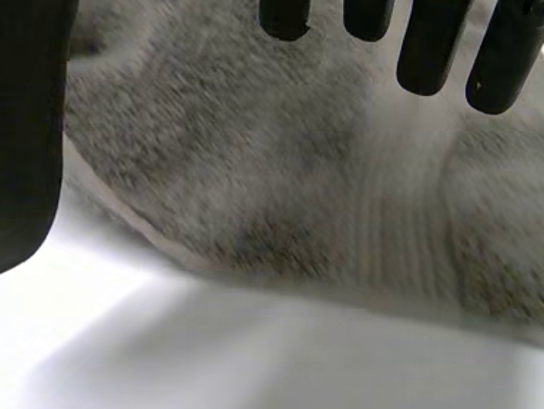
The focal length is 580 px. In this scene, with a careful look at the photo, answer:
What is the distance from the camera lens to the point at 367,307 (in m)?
0.16

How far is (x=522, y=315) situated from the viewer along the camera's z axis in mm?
166

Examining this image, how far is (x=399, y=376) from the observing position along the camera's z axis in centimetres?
14.8

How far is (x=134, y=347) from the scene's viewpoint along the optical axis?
0.15 metres

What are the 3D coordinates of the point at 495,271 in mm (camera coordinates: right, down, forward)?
(70, 21, 179)

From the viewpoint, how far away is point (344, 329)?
15.8 cm

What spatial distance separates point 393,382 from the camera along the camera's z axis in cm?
14.7

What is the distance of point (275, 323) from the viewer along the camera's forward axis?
15.7 cm

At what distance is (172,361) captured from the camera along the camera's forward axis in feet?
0.48

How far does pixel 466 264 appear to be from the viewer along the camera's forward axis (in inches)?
7.14

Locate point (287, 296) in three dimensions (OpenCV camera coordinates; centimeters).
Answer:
(0.4, 2.6, 16.6)

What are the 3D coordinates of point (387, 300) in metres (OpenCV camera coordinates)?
(0.034, 0.028, 0.167)

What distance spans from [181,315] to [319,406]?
4.4cm
